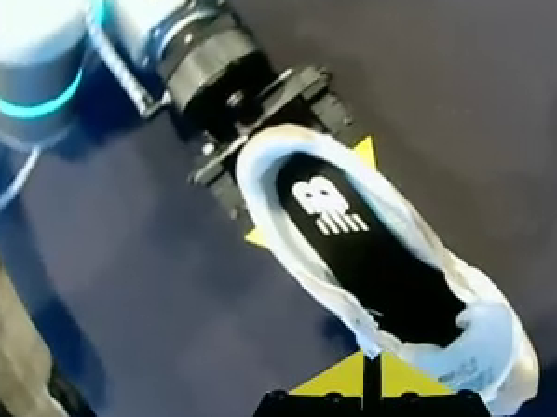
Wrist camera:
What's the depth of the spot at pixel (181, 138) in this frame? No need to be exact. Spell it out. thirty-eight centimetres
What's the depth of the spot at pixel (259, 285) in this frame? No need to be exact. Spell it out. thirty-four centimetres
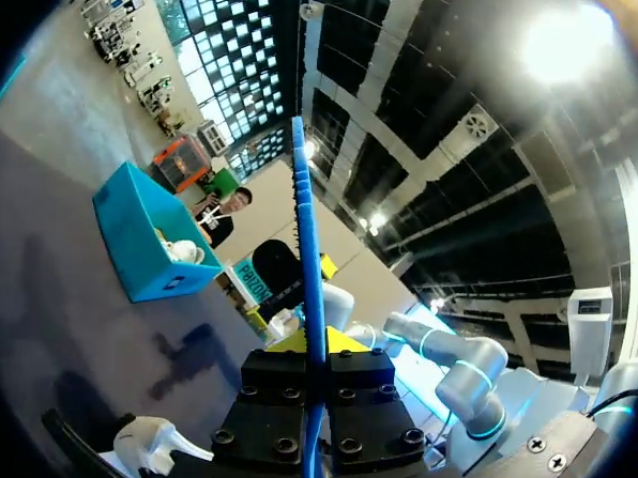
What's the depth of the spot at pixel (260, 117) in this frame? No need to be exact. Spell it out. six hundred sixty-four centimetres
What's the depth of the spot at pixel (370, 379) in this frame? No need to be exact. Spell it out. seven centimetres
